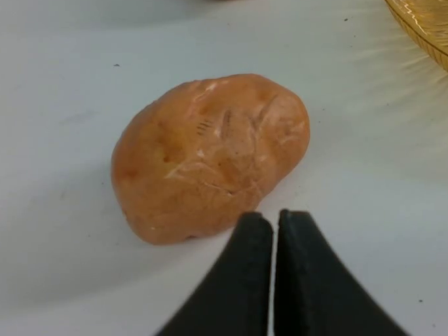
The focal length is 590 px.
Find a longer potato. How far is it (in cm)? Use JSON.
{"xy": [209, 156], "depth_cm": 22.9}
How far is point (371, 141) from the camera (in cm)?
30.7
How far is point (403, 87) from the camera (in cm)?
33.6
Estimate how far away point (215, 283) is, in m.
0.087
